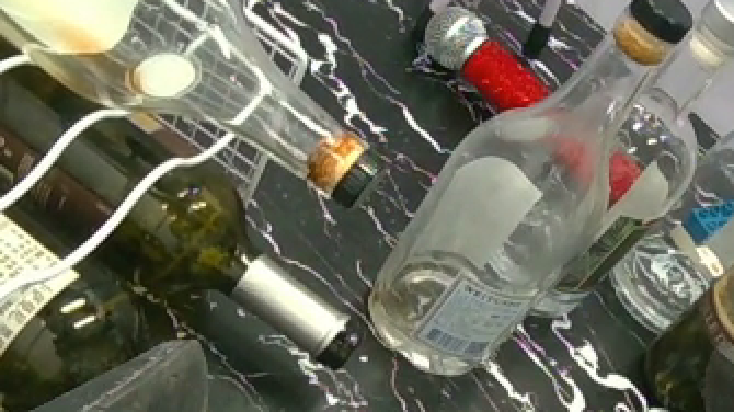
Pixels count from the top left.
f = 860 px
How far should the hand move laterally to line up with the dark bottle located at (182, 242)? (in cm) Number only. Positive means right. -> -13.5
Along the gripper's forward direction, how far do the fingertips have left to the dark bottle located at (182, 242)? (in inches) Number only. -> 7.4
